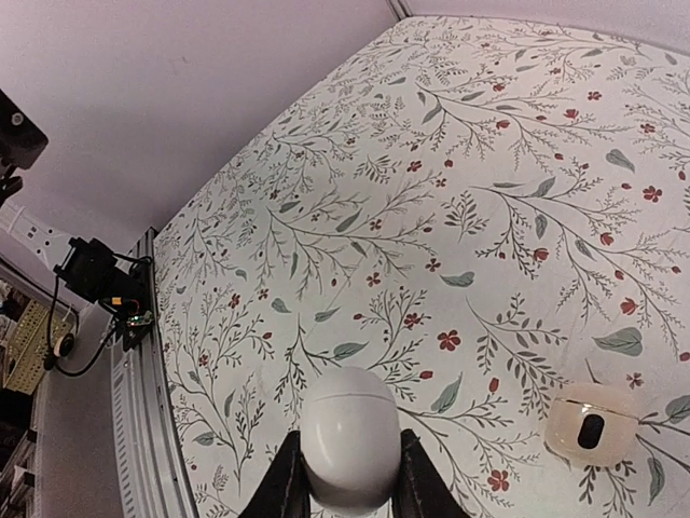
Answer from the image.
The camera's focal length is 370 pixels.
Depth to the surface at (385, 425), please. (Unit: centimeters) Roughly 7.5 cm.
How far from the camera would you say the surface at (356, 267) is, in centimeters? I'd say 33.8 cm.
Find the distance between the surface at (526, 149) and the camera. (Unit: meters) The depth is 0.307 m.
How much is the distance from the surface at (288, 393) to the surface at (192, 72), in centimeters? Approximately 61.0 cm.
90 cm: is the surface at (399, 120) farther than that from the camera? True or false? false
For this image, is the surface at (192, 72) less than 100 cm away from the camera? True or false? true
